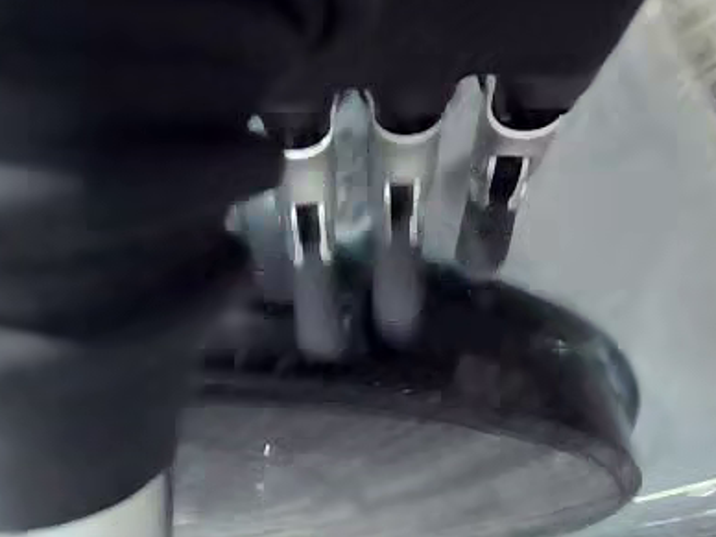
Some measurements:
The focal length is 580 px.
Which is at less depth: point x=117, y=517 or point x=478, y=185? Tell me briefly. Point x=117, y=517 is closer.
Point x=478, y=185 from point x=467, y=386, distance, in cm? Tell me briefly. They're about 8.4 centimetres apart.
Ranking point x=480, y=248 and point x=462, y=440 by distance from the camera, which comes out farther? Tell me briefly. My answer is point x=462, y=440.
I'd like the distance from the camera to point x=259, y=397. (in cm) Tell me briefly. It's 17.1 centimetres away.
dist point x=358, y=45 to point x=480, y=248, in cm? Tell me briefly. It's about 9.1 centimetres.
